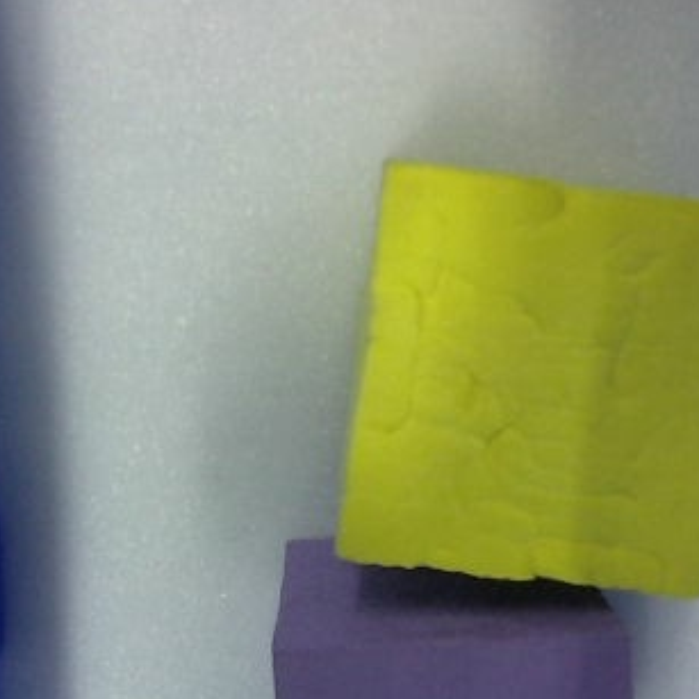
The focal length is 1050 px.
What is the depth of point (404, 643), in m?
0.169
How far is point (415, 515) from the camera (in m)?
0.163
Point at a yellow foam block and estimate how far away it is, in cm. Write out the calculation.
Pixel: (565, 335)
Endpoints: (534, 575), (585, 189)
Span in pixels = √((585 - 534)² + (575 - 189)²) = 389 px
Actual span ≈ 5.9 cm
Depth = focal length · actual span / span in pixels = 1050 · 5.9 / 389 = 15.9 cm
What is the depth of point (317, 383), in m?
0.220
